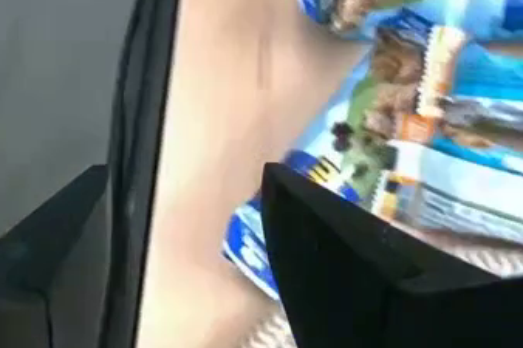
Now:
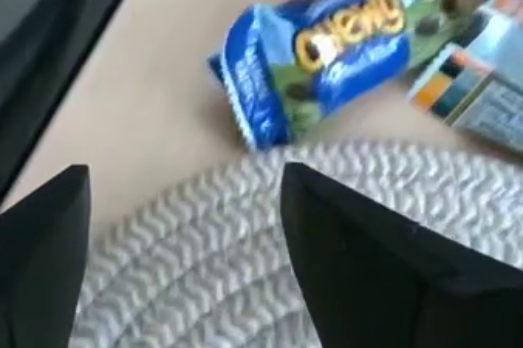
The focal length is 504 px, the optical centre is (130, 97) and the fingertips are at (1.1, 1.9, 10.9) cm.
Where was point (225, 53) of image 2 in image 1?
[228, 246]
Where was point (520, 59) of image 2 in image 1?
[431, 169]
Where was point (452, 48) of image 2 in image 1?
[386, 173]
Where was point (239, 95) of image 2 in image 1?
[251, 269]
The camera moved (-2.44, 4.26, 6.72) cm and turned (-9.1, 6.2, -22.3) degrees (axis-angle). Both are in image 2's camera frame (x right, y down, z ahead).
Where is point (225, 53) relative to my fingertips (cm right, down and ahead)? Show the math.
Match in image 1: (228, 246)
Lens distortion: small
Without the rotation = (228, 246) rotated by (9.1, -6.2, 22.3) degrees = (125, 177)
Parallax in y = 177 - 53 = 124 px
Pixels from centre = 177 - 97 = 80 px
Depth = (focal length × move down - pixels from centre × move ahead) / parallax = (504 × 4.26 - 80 × 6.72) / 124 = (2147.04 - 537.6) / 124 = 1609.44 / 124 = 13.0 cm
Right of the camera = (x - centre x) × depth / focal length = (225 - 130) × 13.0 / 504 = 2.5 cm
Down from the camera = (y - centre y) × depth / focal length = (53 - 97) × 13.0 / 504 = -1.1 cm
From the fingertips = (right, down, depth) - fingertips = (2.5, -1.1, 13.0) - (1.1, 1.9, 10.9) = (1.4, -3.0, 2.1) cm
Would the fingertips close on that exact spot? no
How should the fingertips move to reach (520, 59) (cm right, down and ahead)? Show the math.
Match in image 1: (431, 169)
Lens distortion: small
Without the rotation = (431, 169) rotated by (9.1, -6.2, 22.3) degrees = (326, 179)
Parallax in x = 326 - 520 = -194 px
Pixels from centre = 326 - 130 = 196 px
Depth = (focal length × move right - pixels from centre × move ahead) / parallax = (504 × (-2.44) - 196 × 6.72) / (-194) = (-1229.76 - 1317.12) / (-194) = -2546.88 / (-194) = 13.1 cm
Right of the camera ≈ 10.3 cm
Down from the camera ≈ -1.0 cm
From the fingertips = (right, down, depth) - fingertips = (10.3, -1.0, 13.1) - (1.1, 1.9, 10.9) = (9.2, -2.9, 2.2) cm
Would the fingertips close on that exact spot? no
